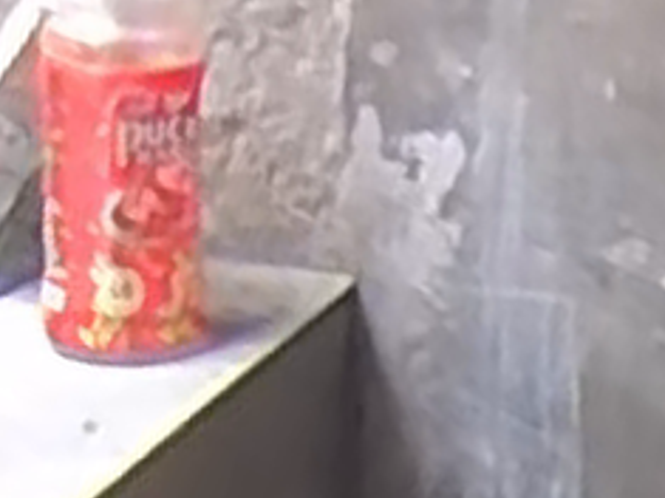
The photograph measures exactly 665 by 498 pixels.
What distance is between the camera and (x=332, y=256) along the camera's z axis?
0.824 metres

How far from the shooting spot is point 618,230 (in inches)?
31.01

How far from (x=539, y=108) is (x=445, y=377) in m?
0.118

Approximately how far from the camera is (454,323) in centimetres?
82.1

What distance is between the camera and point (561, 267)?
0.796 m

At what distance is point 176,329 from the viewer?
2.367ft

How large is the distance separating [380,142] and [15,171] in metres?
0.135

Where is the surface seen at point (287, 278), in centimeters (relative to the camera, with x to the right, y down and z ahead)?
(-1.7, 1.1, 81.9)

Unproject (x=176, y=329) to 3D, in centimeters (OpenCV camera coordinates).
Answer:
(-5.2, 2.7, 72.1)

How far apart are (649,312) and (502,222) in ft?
0.221

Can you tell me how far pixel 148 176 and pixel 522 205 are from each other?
152mm

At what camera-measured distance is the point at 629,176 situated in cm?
77.6

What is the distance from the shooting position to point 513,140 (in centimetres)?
78.7

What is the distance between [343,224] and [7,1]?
5.99 inches

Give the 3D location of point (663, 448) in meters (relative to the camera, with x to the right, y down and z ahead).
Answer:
(0.130, 0.078, 0.830)

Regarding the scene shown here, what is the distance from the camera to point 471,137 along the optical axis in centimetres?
79.3

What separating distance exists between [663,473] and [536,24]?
0.189 meters

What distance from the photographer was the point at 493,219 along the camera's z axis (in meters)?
0.800
